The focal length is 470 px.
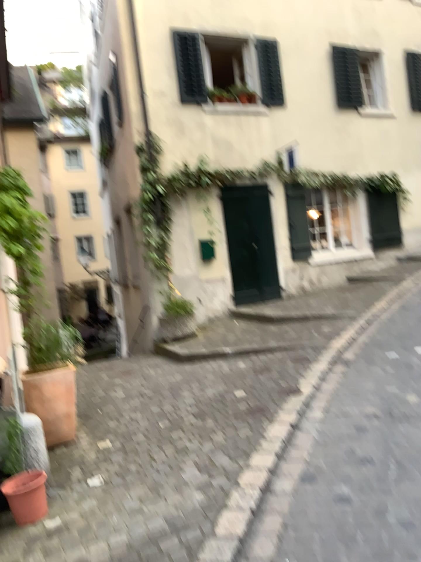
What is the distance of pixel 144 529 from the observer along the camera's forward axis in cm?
247

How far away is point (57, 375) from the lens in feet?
12.9

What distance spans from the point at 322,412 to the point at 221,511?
1.43 metres

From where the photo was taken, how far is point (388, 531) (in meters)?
2.18

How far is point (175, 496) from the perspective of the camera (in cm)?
275

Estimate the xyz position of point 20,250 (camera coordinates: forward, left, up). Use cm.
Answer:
(401, 163, 25)

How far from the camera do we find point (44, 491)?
2.87 m

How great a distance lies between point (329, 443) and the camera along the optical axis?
124 inches

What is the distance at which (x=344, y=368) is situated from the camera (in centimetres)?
457

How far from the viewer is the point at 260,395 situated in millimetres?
4199

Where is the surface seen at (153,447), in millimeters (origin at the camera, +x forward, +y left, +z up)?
(3527, 433, -1261)

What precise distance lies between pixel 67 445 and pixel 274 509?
207 centimetres

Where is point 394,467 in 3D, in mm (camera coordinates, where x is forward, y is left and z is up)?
(2727, -1062, -1089)

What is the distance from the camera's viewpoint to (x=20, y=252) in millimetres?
4035

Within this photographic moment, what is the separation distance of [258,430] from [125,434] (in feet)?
3.84
